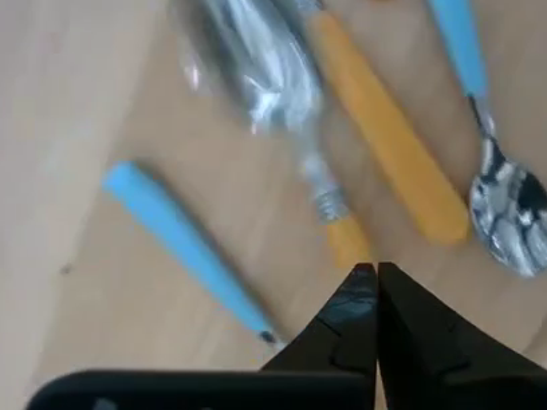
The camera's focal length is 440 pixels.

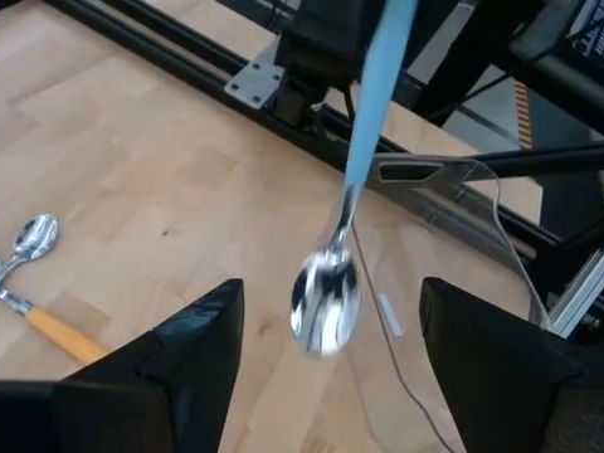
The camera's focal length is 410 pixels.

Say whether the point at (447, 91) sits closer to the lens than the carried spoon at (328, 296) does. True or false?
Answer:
false
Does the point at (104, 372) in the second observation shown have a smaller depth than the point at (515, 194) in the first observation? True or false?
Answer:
true
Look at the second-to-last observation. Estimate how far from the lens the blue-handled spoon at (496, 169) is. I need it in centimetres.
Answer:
~15.1cm
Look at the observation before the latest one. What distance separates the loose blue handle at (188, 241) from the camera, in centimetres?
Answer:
~17.9cm
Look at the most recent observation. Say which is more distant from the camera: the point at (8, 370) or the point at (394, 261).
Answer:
the point at (394, 261)
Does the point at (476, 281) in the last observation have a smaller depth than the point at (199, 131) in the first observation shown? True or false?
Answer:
false
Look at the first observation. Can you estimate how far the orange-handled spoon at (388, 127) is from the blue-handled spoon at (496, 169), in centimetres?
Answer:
~4.3cm
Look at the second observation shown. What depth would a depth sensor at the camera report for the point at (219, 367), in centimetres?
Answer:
~8.2cm
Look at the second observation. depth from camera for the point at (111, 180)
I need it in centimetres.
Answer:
~40.0cm
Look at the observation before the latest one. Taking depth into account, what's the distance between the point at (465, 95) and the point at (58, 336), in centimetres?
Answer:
~20.4cm
